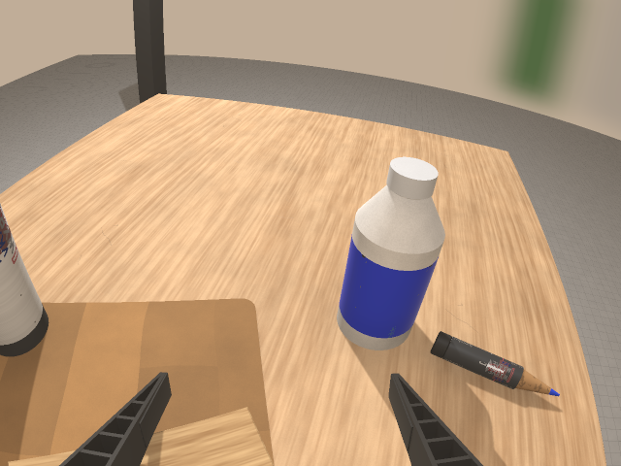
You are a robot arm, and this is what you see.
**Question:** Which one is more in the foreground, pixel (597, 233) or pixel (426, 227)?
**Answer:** The closer one is pixel (426, 227).

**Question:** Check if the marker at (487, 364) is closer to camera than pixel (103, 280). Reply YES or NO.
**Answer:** YES

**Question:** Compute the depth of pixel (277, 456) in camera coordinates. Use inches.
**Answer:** 8.6 inches.

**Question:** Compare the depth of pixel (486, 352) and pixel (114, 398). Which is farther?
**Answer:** Looks like pixel (486, 352).

